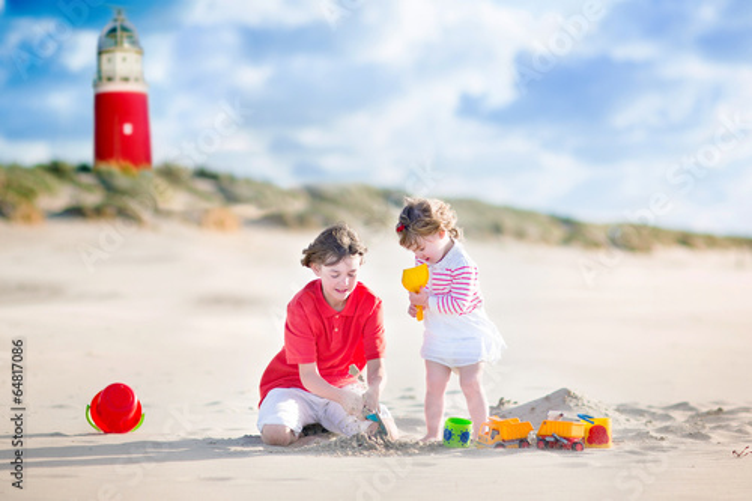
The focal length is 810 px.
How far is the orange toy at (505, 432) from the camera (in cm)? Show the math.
Opposite edges: (480, 427), (532, 431)
Real span ≈ 28.3 cm
Apparent span = √((532 − 480)² + (431 − 427)²) = 52 px
Distance from the camera = focal length × real span ÷ apparent span = 810 × 28.3 ÷ 52 = 440.8 cm
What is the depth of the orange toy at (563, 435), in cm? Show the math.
Opposite edges: (536, 434), (584, 436)
Real span ≈ 25.6 cm
Apparent span = √((584 − 536)² + (436 − 434)²) = 48 px
Distance from the camera = focal length × real span ÷ apparent span = 810 × 25.6 ÷ 48 = 432.0 cm
